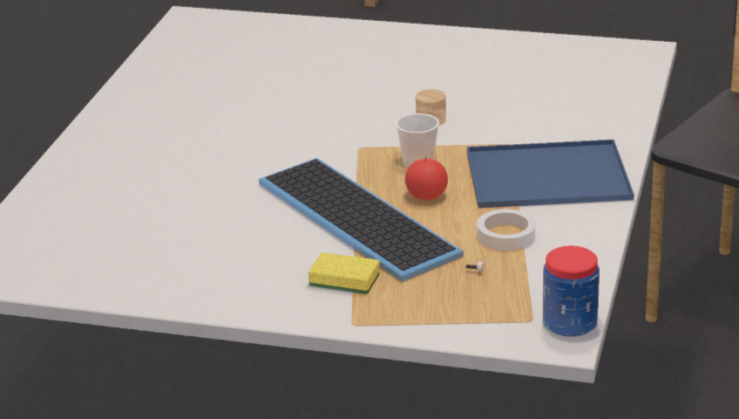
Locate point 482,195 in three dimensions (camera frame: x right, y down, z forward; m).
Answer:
(0.201, -0.026, 3.194)

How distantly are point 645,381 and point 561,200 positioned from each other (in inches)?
42.22

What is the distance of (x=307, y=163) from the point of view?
3.29 m

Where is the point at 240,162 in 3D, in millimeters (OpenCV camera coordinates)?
(-240, -87, 3341)

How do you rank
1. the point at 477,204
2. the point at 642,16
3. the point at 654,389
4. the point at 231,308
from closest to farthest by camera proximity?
1. the point at 231,308
2. the point at 477,204
3. the point at 654,389
4. the point at 642,16

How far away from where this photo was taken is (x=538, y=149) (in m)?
3.34

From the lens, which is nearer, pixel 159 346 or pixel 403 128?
pixel 403 128

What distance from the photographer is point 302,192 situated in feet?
10.48

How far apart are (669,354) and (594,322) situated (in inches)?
57.04

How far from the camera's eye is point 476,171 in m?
3.27

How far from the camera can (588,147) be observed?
3.34m

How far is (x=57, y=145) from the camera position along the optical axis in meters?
3.43

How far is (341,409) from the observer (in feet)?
13.28

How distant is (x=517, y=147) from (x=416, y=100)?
0.23 metres

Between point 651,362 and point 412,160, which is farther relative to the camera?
point 651,362

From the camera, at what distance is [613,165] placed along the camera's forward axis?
327.5 centimetres

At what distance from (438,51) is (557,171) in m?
0.59
